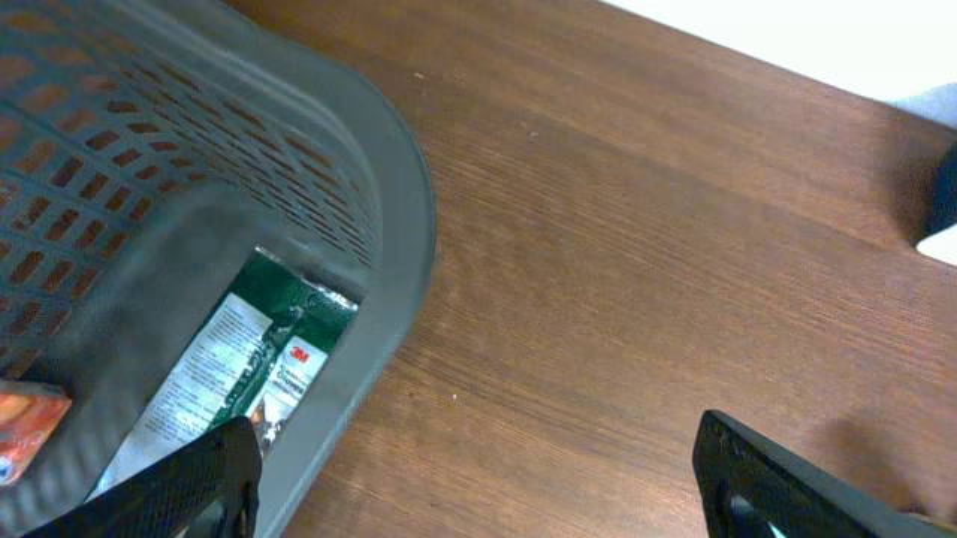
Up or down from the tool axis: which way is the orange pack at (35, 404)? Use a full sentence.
For pointing at the orange pack at (35, 404), the required vertical shift in the end effector's frame is down.
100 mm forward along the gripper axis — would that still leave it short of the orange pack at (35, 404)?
yes
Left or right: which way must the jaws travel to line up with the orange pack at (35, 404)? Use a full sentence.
In the photo, the orange pack at (35, 404) is found to the left of the gripper.
